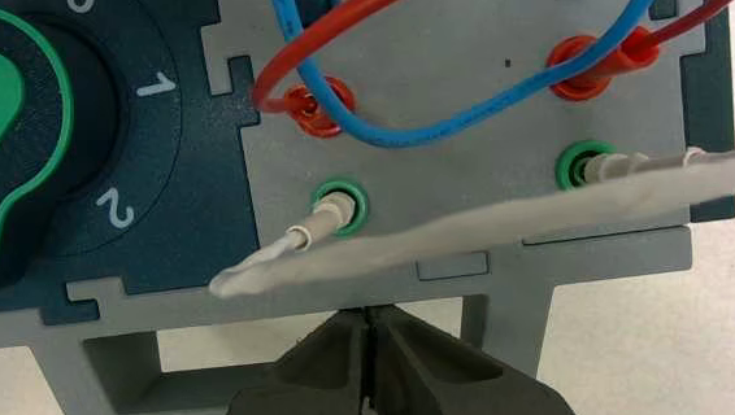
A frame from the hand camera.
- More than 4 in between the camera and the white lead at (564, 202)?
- yes
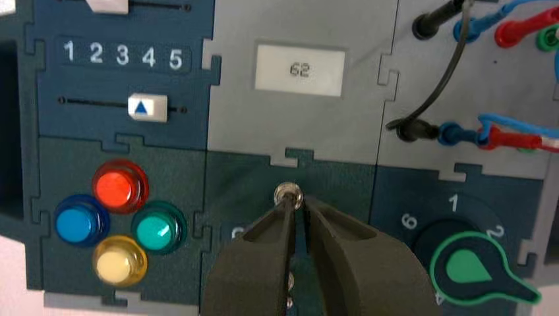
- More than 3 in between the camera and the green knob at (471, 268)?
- yes
